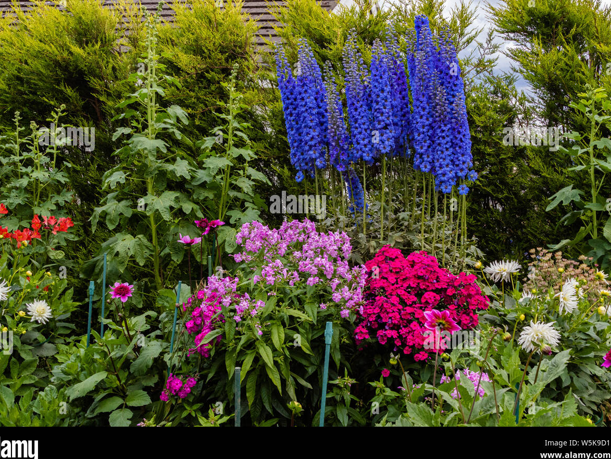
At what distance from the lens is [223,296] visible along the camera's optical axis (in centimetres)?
211

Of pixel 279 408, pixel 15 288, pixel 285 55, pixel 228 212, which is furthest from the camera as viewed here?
pixel 285 55

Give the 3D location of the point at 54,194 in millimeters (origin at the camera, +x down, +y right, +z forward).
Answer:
(-298, -2127, 4084)

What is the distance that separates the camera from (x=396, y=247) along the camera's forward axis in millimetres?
3229

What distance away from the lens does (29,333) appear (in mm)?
2734

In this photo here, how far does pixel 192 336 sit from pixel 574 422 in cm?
153

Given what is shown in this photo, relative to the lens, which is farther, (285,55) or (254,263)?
(285,55)

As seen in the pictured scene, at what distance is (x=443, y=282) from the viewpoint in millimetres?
2268

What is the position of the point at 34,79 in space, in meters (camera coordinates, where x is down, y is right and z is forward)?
(-1.43, -2.60, 4.61)

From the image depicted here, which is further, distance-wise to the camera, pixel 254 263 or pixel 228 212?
pixel 228 212

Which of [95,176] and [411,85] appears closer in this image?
[411,85]

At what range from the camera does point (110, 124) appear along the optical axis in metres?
4.62

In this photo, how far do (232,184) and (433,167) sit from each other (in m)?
1.49

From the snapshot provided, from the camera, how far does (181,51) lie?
13.8 feet

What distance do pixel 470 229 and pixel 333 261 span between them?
1802 mm

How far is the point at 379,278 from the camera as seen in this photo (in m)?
2.34

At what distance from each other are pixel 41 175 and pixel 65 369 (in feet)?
6.73

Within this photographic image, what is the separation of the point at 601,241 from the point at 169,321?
9.04ft

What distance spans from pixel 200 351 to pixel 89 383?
47 cm

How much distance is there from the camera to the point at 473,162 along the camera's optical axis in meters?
3.93

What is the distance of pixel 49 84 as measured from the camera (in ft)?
15.0

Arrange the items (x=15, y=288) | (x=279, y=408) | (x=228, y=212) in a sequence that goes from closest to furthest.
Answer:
(x=279, y=408) → (x=15, y=288) → (x=228, y=212)

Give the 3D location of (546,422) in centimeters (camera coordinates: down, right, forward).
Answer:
(60, 75, 152)
